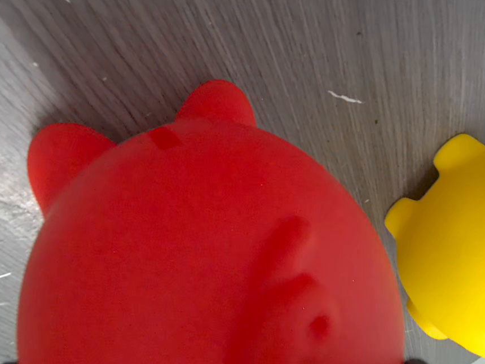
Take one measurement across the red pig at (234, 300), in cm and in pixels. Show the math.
Actual span: about 8.5 cm
Opposite edges: (20, 300), (399, 300)
Span in pixels = 399 - 20 = 379 px
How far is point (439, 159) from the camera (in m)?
0.231
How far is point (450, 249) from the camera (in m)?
0.206
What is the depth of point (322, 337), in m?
0.074
